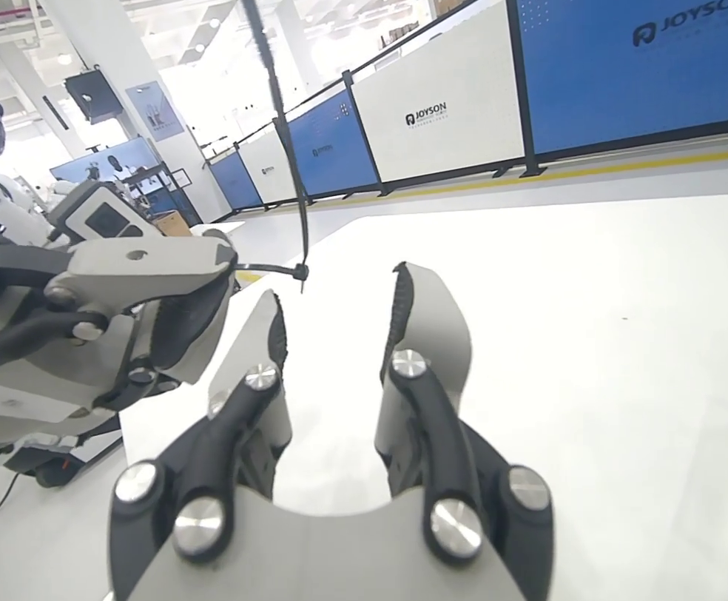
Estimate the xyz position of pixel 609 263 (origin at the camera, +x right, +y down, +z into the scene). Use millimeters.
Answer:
(230, -35, 331)

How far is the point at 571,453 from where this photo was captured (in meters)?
0.20

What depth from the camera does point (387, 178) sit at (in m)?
3.13

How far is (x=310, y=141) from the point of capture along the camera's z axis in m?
3.40

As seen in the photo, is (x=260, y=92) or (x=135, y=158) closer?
(x=135, y=158)

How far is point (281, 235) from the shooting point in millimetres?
3149

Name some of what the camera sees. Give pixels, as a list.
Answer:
- zip tie (283, 139)

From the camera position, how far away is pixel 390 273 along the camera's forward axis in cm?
47.6

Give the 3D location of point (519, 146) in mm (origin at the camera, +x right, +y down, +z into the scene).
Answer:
(1018, -1009, 2253)

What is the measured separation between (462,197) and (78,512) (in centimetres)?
259.9

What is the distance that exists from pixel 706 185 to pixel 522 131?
102.0cm

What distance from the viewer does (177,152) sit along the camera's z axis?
450.3 cm

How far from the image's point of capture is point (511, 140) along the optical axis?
7.427ft

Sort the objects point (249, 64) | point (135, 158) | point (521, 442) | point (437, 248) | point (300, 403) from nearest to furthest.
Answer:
point (521, 442), point (300, 403), point (437, 248), point (135, 158), point (249, 64)

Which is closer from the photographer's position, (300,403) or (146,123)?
(300,403)

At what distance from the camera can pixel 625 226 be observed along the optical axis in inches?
14.42

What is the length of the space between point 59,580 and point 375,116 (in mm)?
3232

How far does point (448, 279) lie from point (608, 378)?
19.9 centimetres
